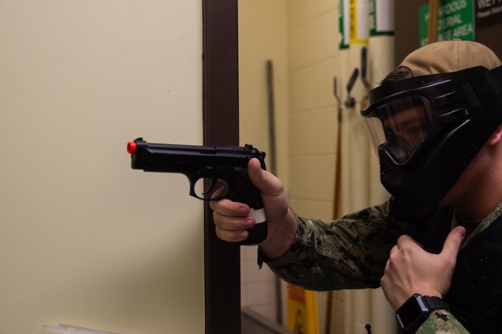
Checking: how far is the tan baseball cap at x=468, y=60 from the black airsoft pistol at x=208, y=173?
Answer: 0.46 metres
Sanity check: how long is the black airsoft pistol at x=208, y=173 really?
Answer: 0.21 metres
